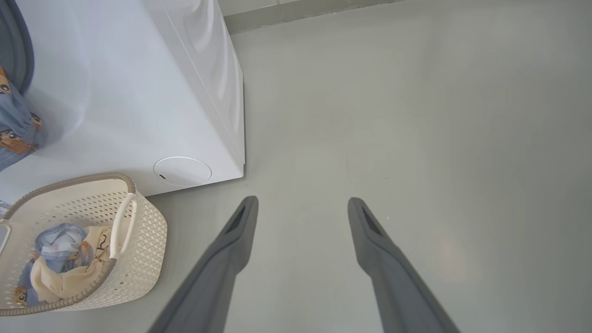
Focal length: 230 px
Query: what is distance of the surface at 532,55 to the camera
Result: 0.596 meters
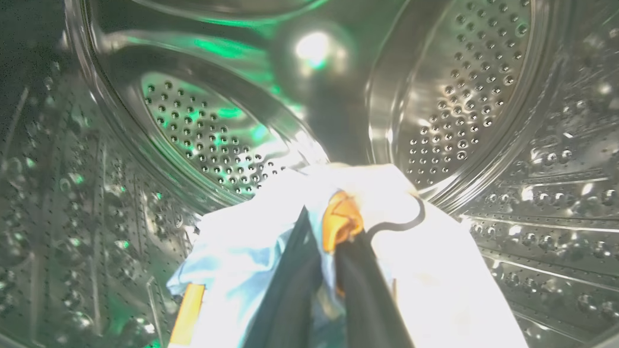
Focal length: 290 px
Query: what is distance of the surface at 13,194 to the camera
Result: 0.214 meters
